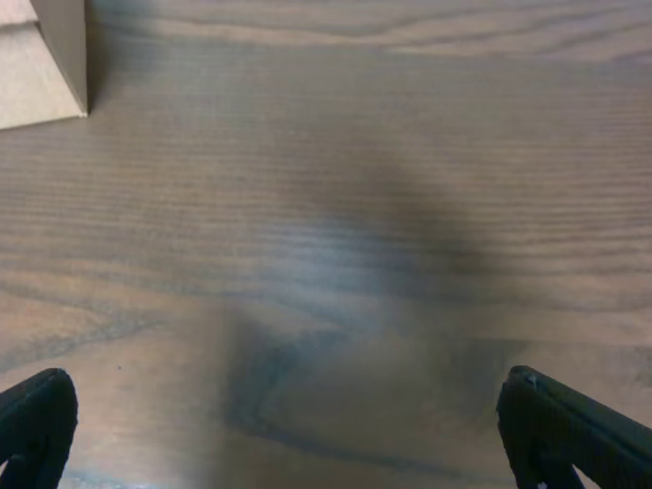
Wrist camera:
Between pixel (25, 34) and pixel (424, 147), which is at greater depth? Answer in a sentence.
That's pixel (424, 147).
Between pixel (232, 61) and pixel (80, 287), which is at greater depth? Answer in a sentence.
That's pixel (232, 61).
Between pixel (224, 207) and pixel (67, 336), which is at greater depth? Answer in a sentence.
That's pixel (224, 207).
distance from camera to pixel (128, 323)? Answer in a sentence.
It's roughly 18.2 cm from the lens.
how far between pixel (224, 207) and pixel (67, 336)
Answer in a sentence.
It comes to 9.0 cm.
How far apart are pixel (424, 147) and pixel (232, 61) in real space, point to point? Answer in a sentence.
My estimate is 12.5 cm.
Using depth, how far is pixel (80, 287) from pixel (128, 323)? Answer in a sentence.
It comes to 2.9 cm.
